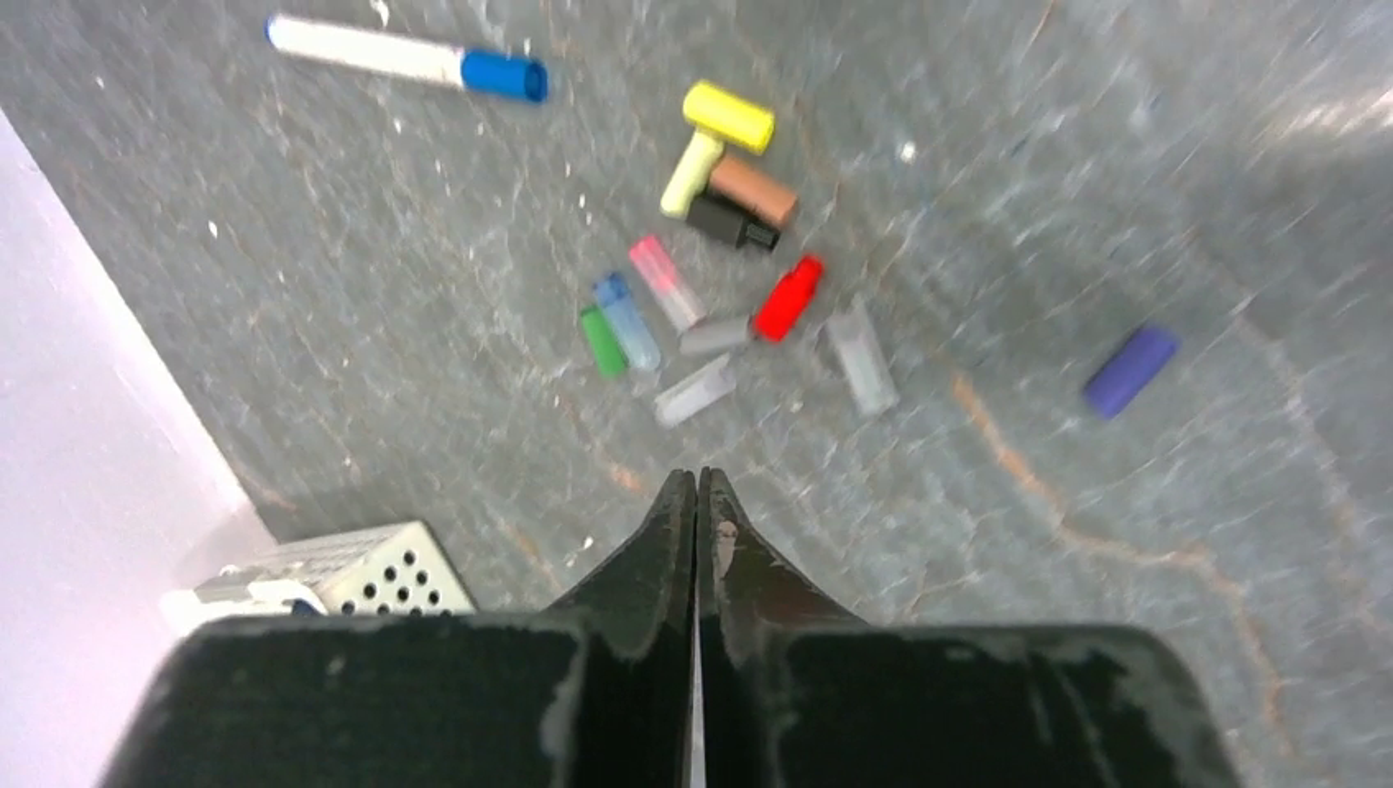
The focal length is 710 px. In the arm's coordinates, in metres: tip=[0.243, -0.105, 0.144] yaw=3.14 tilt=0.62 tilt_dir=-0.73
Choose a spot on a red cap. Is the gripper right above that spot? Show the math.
Red cap: pixel (795, 288)
Spot straight below the gripper: (875, 291)
Error right in the picture ~ -0.026 m
Error up in the picture ~ 0.000 m
Picture right, in the arm's axes = (cos(yaw), sin(yaw)) = (cos(3.14), sin(3.14)) = (-1.000, 0.002)
Picture up, in the arm's axes = (-sin(yaw), cos(yaw)) = (-0.002, -1.000)
Move = error right * picture right + error up * picture up = -0.026 * (-1.000, 0.002) + 0.000 * (-0.002, -1.000) = (0.026, 0.000) m
Goal = tip + move = (0.243, -0.105) + (0.026, 0.000) = (0.269, -0.105) m
Distance to move = sqrt(0.026**2 + 0.000**2) = 0.026 m
Lined up (within 0.02 m)? 0.026 >= 0.02, so no
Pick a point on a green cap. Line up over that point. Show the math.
Green cap: pixel (611, 361)
Spot straight below the gripper: (875, 291)
Error right in the picture ~ -0.111 m
Error up in the picture ~ -0.048 m
Picture right, in the arm's axes = (cos(yaw), sin(yaw)) = (cos(3.14), sin(3.14)) = (-1.000, 0.002)
Picture up, in the arm's axes = (-sin(yaw), cos(yaw)) = (-0.002, -1.000)
Move = error right * picture right + error up * picture up = -0.111 * (-1.000, 0.002) + (-0.048) * (-0.002, -1.000) = (0.111, 0.048) m
Goal = tip + move = (0.243, -0.105) + (0.111, 0.048) = (0.354, -0.057) m
Distance to move = sqrt(0.111**2 + 0.048**2) = 0.121 m
Lined up before moving (within 0.02 m)? 0.121 >= 0.02, so no
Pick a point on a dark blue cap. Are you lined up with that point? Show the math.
Dark blue cap: pixel (1149, 348)
Spot straight below the gripper: (875, 291)
Error right in the picture ~ 0.087 m
Error up in the picture ~ -0.004 m
Picture right, in the arm's axes = (cos(yaw), sin(yaw)) = (cos(3.14), sin(3.14)) = (-1.000, 0.002)
Picture up, in the arm's axes = (-sin(yaw), cos(yaw)) = (-0.002, -1.000)
Move = error right * picture right + error up * picture up = 0.087 * (-1.000, 0.002) + (-0.004) * (-0.002, -1.000) = (-0.087, 0.004) m
Goal = tip + move = (0.243, -0.105) + (-0.087, 0.004) = (0.156, -0.101) m
Distance to move = sqrt((-0.087)**2 + 0.004**2) = 0.087 m
Lined up (within 0.02 m)? 0.087 >= 0.02, so no
